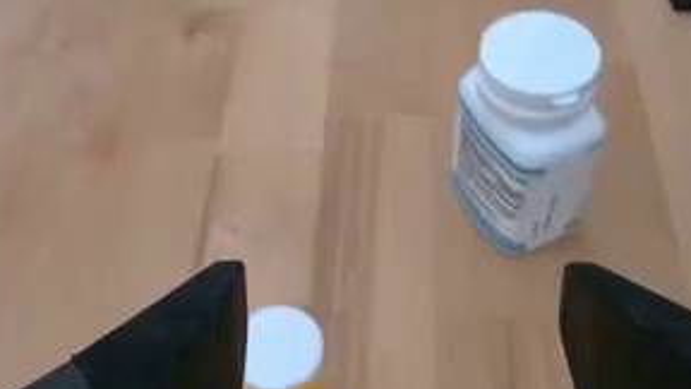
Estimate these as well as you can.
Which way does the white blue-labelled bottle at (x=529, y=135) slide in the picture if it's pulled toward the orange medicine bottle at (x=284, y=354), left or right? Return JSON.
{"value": "left"}
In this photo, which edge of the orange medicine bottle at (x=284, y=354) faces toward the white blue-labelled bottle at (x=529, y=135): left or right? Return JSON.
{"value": "right"}
